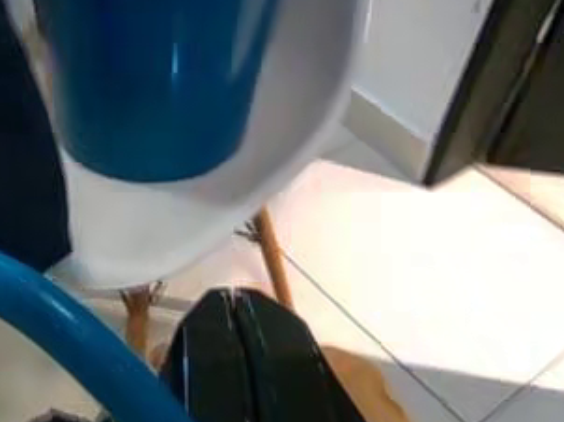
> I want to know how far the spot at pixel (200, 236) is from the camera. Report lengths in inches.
30.3 in
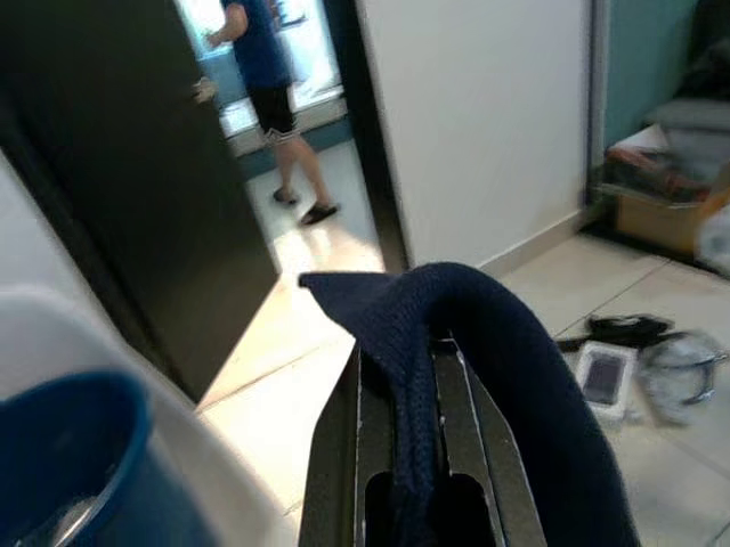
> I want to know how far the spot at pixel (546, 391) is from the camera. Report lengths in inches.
4.0 in
